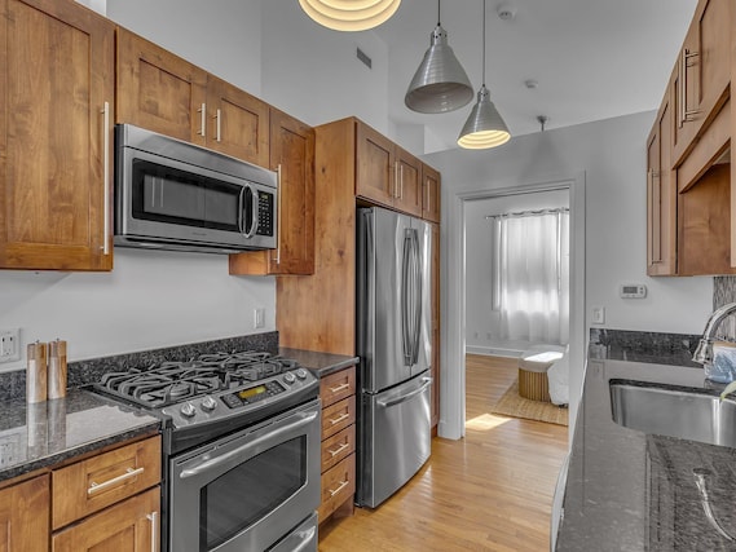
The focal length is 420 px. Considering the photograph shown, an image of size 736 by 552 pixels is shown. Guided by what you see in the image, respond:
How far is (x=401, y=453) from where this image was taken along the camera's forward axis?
2.69 m

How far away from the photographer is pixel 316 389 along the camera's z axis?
196 cm

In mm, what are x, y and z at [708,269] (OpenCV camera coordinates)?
(1580, -30, 2013)

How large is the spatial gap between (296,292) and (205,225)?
3.02 ft

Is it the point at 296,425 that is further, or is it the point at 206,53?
the point at 206,53

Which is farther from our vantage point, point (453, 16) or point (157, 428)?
point (453, 16)

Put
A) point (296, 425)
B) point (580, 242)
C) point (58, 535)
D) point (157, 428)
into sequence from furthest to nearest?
point (580, 242) → point (296, 425) → point (157, 428) → point (58, 535)

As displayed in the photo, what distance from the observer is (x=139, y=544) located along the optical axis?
1236 millimetres

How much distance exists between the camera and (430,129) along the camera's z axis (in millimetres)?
5470

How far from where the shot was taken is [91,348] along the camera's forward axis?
1711mm

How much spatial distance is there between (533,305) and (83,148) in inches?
251

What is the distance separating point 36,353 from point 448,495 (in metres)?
2.33

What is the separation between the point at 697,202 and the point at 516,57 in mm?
2337

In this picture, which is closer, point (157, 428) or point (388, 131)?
point (157, 428)

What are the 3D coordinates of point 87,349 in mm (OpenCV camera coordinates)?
(-1169, 307, 1697)

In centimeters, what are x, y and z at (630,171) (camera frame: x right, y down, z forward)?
(178, -71, 291)

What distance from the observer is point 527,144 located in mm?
3258

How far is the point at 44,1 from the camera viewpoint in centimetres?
132

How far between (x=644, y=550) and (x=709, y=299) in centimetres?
270

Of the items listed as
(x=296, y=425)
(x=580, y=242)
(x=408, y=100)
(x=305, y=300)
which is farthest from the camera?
(x=580, y=242)

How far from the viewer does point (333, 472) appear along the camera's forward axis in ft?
7.30

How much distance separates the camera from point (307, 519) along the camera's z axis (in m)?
1.93

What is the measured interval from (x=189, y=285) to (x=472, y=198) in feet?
7.88
